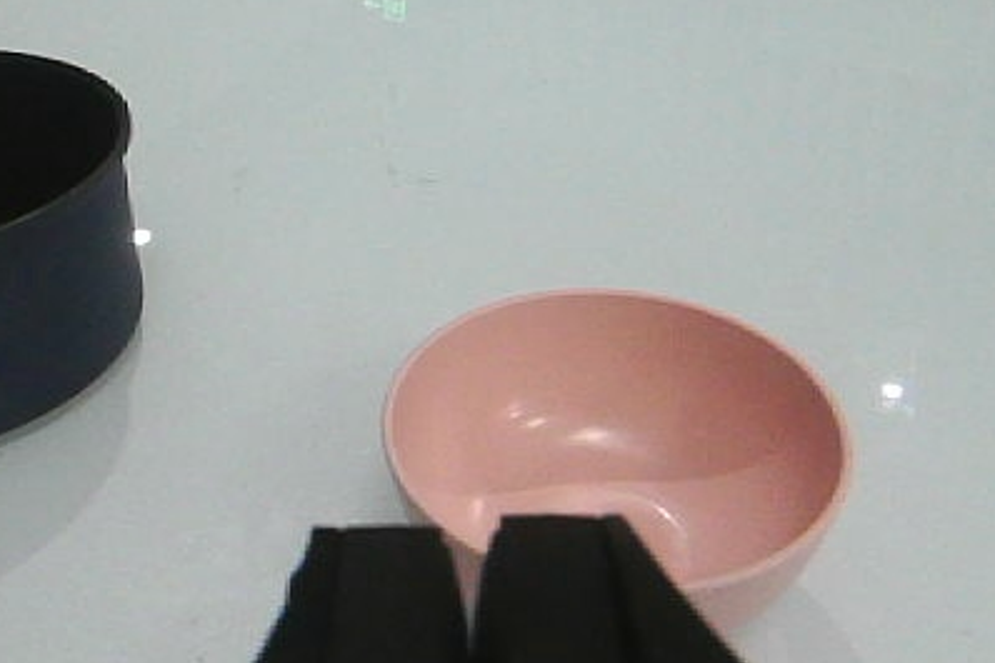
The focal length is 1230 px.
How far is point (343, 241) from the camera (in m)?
0.55
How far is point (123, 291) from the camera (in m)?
0.47
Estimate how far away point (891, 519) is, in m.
0.40
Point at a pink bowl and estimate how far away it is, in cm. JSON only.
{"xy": [643, 409], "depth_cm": 41.2}
